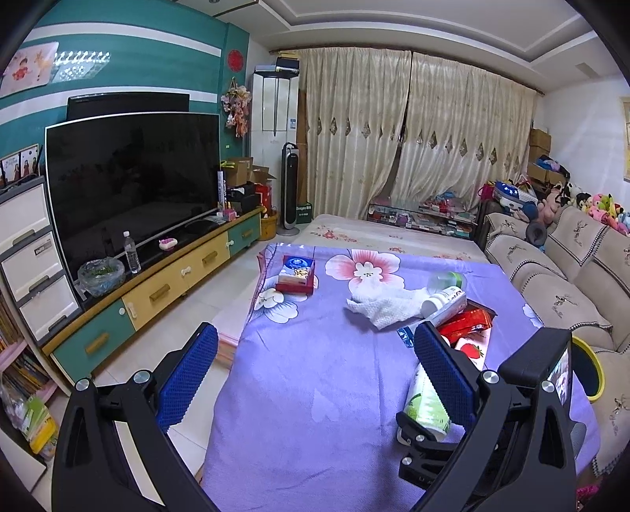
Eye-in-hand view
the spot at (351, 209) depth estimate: 293.8 cm
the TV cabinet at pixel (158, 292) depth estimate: 119.3 cm
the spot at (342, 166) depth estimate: 275.8 cm
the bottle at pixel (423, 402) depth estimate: 19.2 cm
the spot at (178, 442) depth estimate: 63.8 cm
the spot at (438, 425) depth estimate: 15.8 cm
